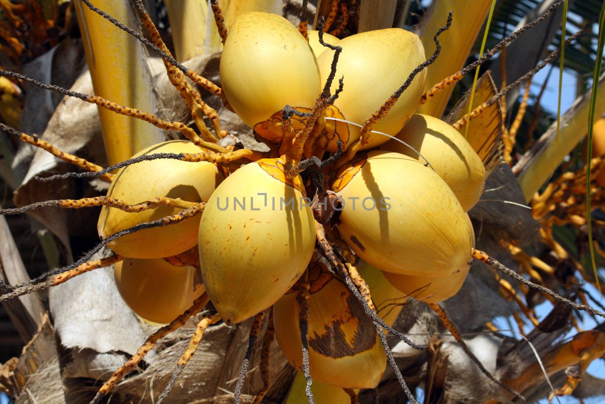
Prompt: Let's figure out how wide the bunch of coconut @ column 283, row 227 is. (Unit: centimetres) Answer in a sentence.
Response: The bunch of coconut @ column 283, row 227 is roughly 48.0 centimetres across.

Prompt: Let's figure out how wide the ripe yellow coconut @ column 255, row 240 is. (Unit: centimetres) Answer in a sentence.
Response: The ripe yellow coconut @ column 255, row 240 is roughly 14.4 centimetres across.

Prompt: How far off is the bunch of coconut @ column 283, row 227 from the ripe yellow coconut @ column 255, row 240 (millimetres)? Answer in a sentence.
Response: The 3D distance between the ripe yellow coconut @ column 255, row 240 and the bunch of coconut @ column 283, row 227 comes to 38 millimetres.

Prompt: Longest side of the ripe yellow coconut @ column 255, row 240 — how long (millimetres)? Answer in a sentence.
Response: Physically, the ripe yellow coconut @ column 255, row 240 is about 212 millimetres in length.

